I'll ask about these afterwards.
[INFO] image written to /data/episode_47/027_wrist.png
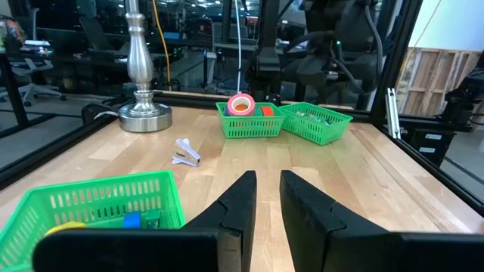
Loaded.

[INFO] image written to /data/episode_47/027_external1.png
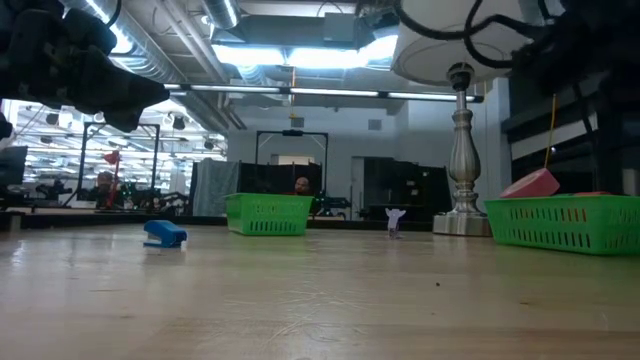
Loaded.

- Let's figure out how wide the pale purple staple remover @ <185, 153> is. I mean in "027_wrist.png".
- 1.7 inches
